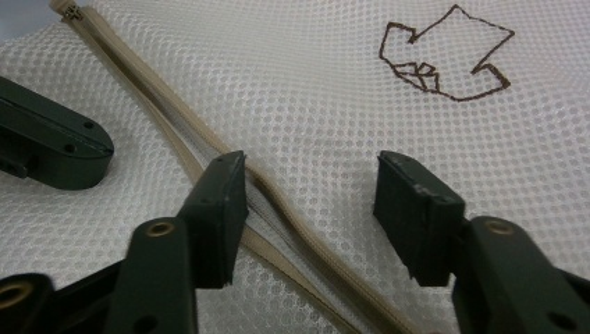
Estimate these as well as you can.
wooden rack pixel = wooden rack not visible
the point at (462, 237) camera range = 0.067 m
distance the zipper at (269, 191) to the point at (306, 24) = 0.108 m
